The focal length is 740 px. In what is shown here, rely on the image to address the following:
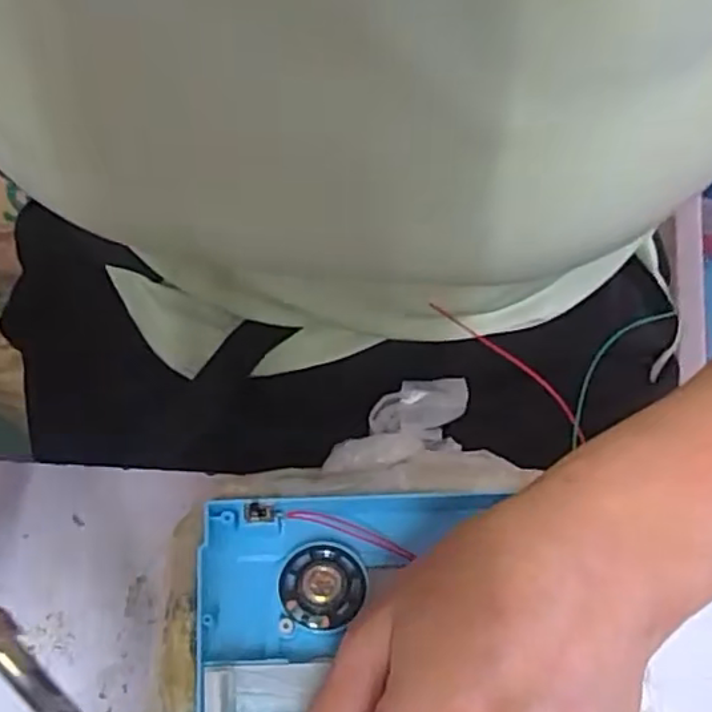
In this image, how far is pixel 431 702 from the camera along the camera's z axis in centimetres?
14.8

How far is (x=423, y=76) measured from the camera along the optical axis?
0.690ft

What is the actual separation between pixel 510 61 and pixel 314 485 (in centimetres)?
13.4

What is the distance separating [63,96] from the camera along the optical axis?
22.4 centimetres

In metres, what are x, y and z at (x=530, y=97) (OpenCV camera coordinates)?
(0.042, -0.059, 0.210)

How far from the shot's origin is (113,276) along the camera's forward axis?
1.210 feet

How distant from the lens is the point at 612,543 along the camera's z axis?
185mm

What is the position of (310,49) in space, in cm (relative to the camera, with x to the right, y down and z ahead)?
(-1.3, -7.1, 20.9)

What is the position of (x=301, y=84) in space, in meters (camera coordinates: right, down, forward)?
(-0.015, -0.065, 0.213)

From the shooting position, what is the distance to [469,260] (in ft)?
0.808

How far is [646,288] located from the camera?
1.378 ft

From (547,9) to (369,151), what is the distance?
2.06 inches

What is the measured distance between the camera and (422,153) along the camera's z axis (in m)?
0.222

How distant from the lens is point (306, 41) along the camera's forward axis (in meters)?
0.208
